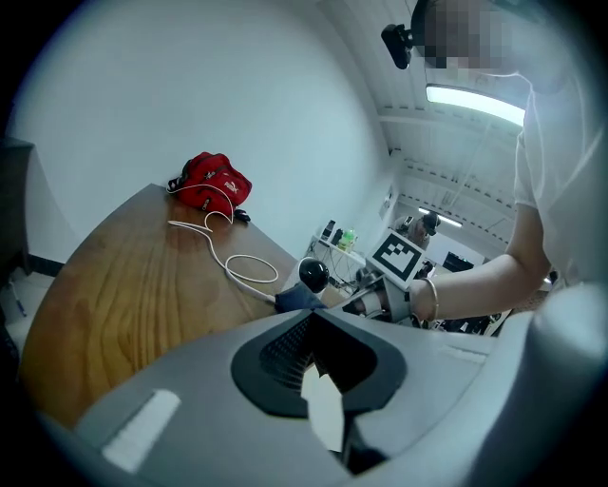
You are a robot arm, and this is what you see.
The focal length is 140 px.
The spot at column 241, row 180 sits 30.2in from the camera.
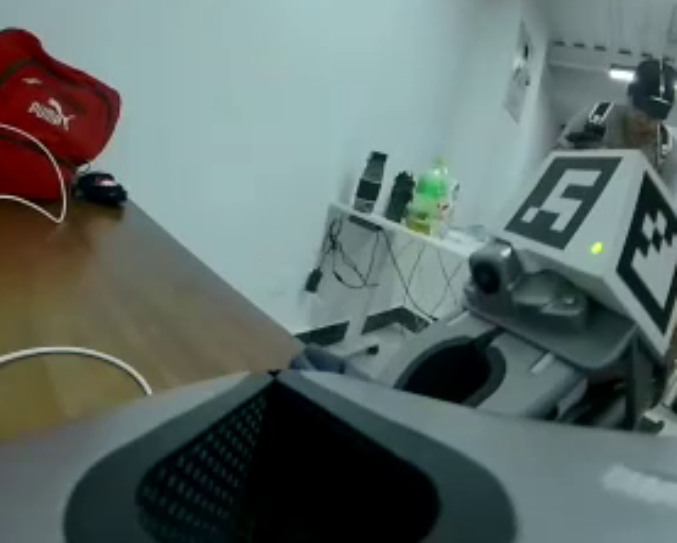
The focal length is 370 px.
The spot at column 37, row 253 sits 13.9in from the camera.
